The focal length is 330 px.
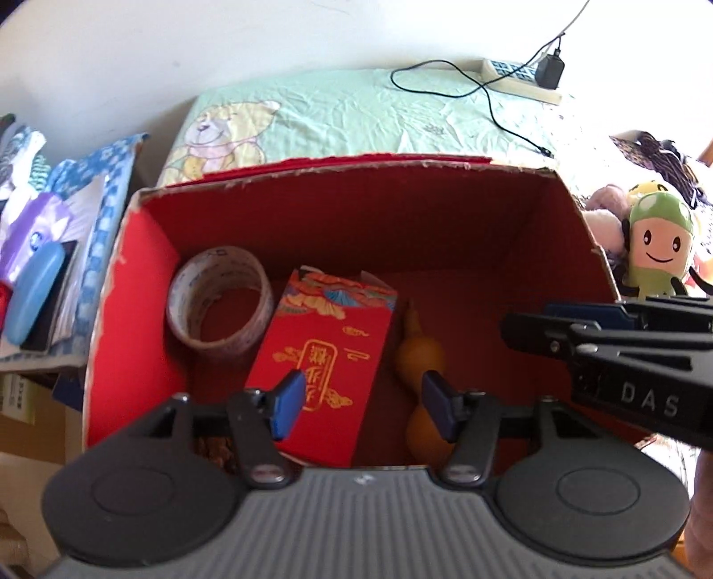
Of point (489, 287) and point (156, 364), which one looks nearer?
point (156, 364)

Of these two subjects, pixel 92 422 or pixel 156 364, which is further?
pixel 156 364

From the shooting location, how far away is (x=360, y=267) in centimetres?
27.9

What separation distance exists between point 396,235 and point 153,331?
191 mm

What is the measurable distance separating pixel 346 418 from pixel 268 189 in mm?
152

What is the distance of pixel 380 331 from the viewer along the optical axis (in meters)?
0.229

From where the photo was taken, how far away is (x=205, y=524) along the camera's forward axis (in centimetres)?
4.4

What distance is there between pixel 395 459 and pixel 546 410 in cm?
16.4

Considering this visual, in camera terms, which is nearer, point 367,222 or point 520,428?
point 520,428

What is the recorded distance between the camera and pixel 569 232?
0.623 feet

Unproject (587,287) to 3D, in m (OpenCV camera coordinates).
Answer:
(0.146, -0.007, 0.177)

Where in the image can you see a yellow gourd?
(421,356)

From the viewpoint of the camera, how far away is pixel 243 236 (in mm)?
230

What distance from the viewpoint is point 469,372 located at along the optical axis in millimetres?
249

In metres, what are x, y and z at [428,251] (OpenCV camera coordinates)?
(0.056, -0.039, 0.269)

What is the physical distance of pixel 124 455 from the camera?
56 mm

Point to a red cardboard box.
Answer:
(133, 285)

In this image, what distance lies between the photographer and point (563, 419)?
0.078 meters

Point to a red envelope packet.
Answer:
(325,356)

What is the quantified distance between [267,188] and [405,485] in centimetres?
18.7
